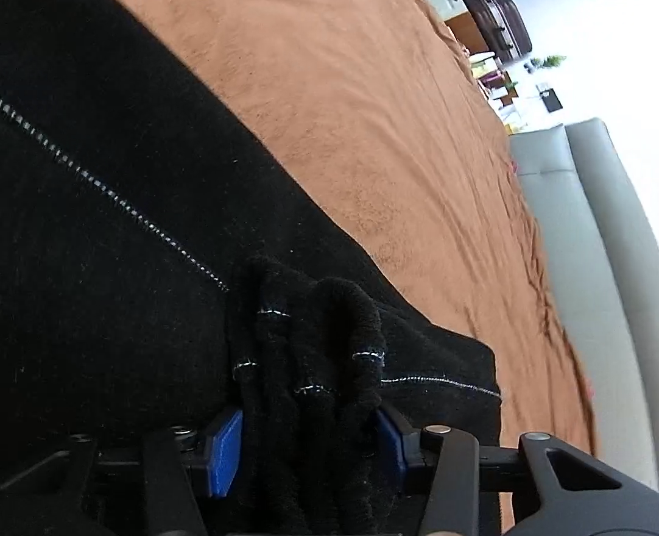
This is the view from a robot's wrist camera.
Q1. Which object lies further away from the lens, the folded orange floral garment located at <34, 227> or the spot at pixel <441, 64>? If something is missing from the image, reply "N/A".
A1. N/A

